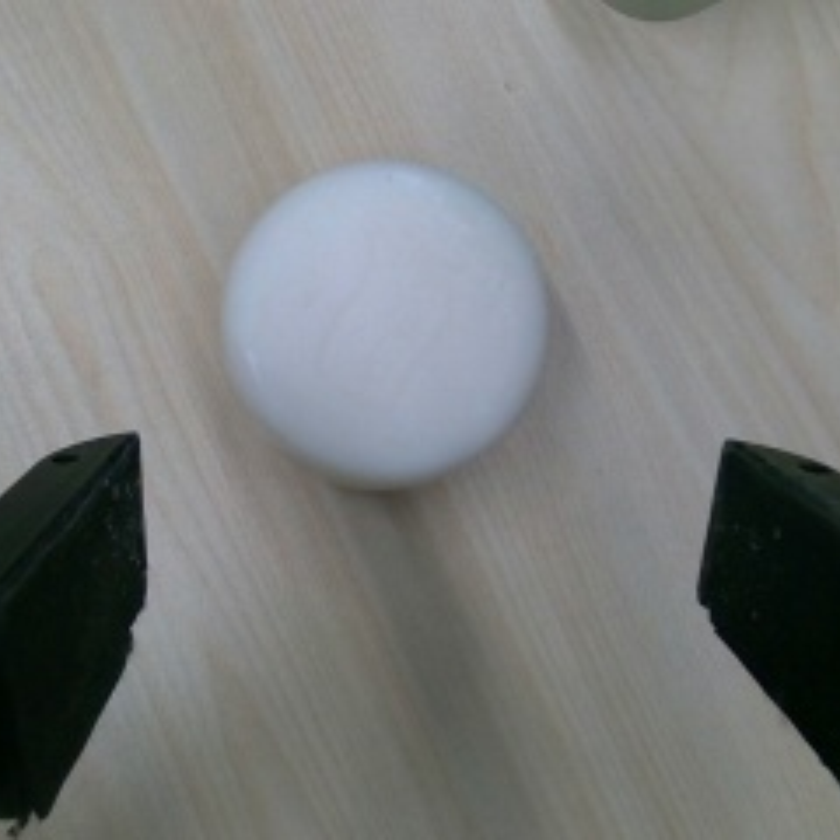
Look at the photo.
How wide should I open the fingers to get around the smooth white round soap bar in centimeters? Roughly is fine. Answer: 6 centimeters
